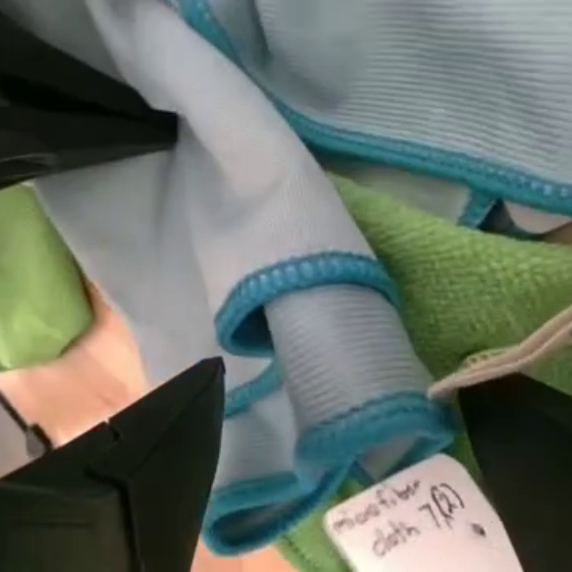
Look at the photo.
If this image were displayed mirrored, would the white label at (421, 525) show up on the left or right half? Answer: left
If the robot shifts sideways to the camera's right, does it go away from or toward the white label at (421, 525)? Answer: toward
